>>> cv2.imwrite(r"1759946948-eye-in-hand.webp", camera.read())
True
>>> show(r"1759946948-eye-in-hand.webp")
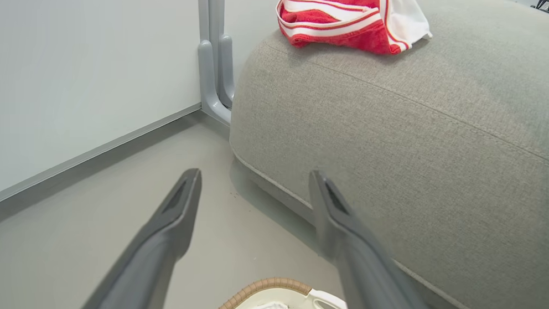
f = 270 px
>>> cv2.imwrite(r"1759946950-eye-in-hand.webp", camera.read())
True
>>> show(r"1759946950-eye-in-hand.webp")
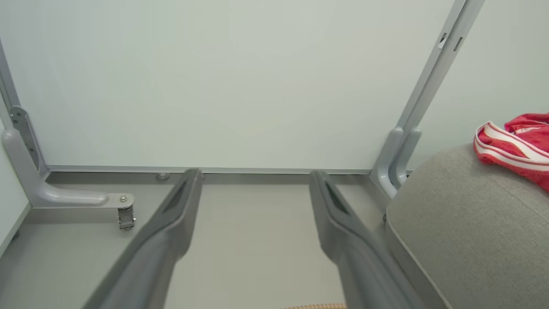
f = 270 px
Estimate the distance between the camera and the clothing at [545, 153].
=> Estimated at 0.444 m.
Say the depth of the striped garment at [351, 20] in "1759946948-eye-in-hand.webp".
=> 0.366 m or so.
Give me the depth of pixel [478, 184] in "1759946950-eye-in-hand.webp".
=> It's about 0.489 m away.
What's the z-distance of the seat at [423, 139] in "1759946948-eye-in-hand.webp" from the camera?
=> I'd estimate 0.324 m.
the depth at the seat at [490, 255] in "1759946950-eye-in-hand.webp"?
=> Roughly 0.433 m from the viewpoint.
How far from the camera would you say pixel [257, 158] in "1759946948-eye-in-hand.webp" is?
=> Its depth is about 0.493 m.
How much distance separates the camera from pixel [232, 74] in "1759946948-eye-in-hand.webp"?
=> I'd say 0.792 m.
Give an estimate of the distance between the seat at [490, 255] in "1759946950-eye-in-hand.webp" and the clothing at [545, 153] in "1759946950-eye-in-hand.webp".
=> ~0.181 m
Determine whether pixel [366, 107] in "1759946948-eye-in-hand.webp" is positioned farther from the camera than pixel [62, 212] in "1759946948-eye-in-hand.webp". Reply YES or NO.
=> NO
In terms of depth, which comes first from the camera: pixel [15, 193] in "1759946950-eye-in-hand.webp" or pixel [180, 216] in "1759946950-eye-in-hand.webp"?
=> Pixel [180, 216] in "1759946950-eye-in-hand.webp" is closest.
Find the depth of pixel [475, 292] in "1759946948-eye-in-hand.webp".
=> Pixel [475, 292] in "1759946948-eye-in-hand.webp" sits about 0.333 m away.
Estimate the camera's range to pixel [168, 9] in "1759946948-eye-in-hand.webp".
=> It's roughly 0.565 m from the lens.
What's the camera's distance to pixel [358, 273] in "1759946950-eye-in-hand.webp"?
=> Estimated at 0.075 m.
